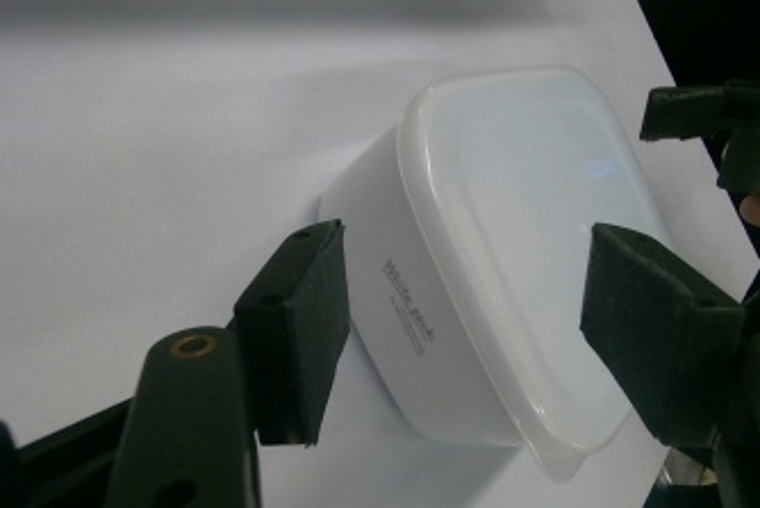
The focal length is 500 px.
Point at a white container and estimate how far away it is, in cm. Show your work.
Location: (469, 201)
Opposite edges: (428, 87), (586, 456)
Size in pixels = √((586 - 428)² + (456 - 87)²) = 401 px
True size ≈ 10.4 cm
Depth = focal length × true size / size in pixels = 500 × 10.4 / 401 = 13.0 cm
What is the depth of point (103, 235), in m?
0.126
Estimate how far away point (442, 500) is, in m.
0.173
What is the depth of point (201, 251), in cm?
14.2
